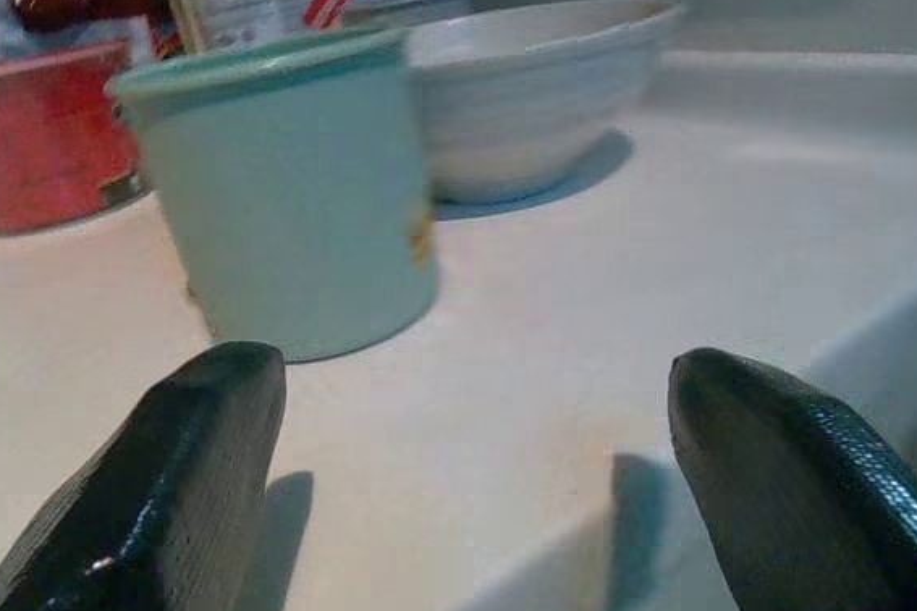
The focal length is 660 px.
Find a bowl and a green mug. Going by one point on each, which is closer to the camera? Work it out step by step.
Bowl: at (521, 86), depth ≈ 22.6 cm
Green mug: at (283, 160), depth ≈ 16.4 cm
Depths: 16.4 < 22.6
Closer: green mug
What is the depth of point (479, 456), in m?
0.144
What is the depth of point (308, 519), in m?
0.134
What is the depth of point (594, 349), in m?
0.174
